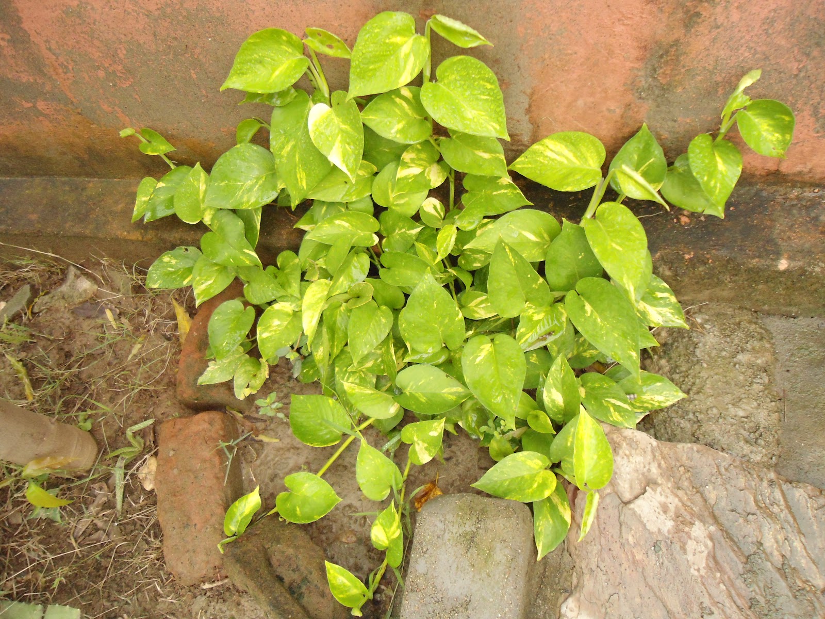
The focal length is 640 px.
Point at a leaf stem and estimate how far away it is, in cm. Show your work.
Location: (343, 448)
Opposite edges: (317, 474), (371, 418)
Size in pixels = √((371 - 317)² + (474 - 418)²) = 78 px
Actual size ≈ 9.2 cm
Depth = focal length · actual size / size in pixels = 640 · 9.2 / 78 = 75.5 cm
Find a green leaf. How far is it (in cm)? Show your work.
Location: (296, 148)
Opposite edges: (290, 101), (303, 198)
Size in pixels = √((303 - 290)² + (198 - 101)²) = 98 px
Actual size ≈ 10.2 cm
Depth = focal length · actual size / size in pixels = 640 · 10.2 / 98 = 66.6 cm
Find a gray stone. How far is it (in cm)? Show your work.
Location: (720, 385)
Opposite edges: (702, 307), (740, 457)
Size in pixels = √((740 - 702)² + (457 - 307)²) = 155 px
Actual size ≈ 17.0 cm
Depth = focal length · actual size / size in pixels = 640 · 17.0 / 155 = 70.2 cm
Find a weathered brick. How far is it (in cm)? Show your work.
Location: (195, 492)
Opposite edges: (188, 584), (198, 414)
Size in pixels = √((198 - 188)² + (584 - 414)²) = 170 px
Actual size ≈ 21.3 cm
Depth = focal length · actual size / size in pixels = 640 · 21.3 / 170 = 80.2 cm
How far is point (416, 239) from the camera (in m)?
0.731
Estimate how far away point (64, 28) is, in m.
0.717
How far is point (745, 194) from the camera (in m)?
0.704
